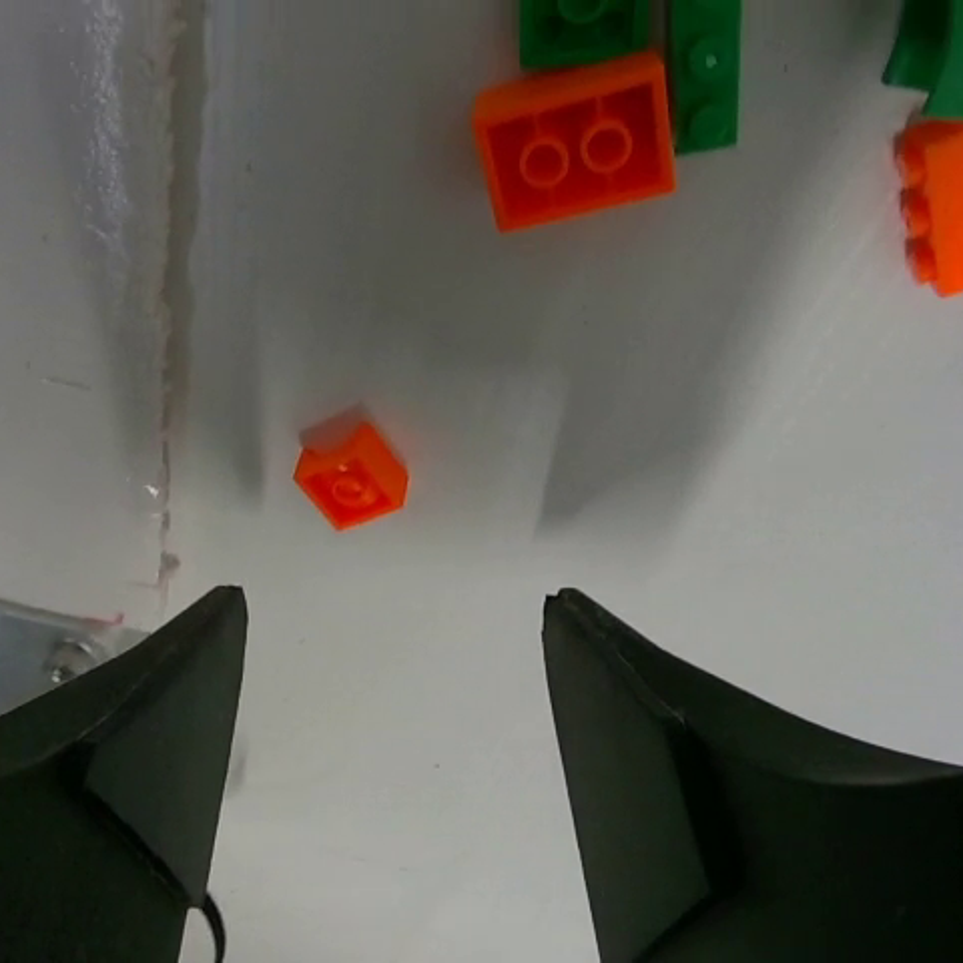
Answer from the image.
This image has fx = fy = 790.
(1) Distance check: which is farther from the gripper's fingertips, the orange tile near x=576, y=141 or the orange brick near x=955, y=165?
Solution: orange brick
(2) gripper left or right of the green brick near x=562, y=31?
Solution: left
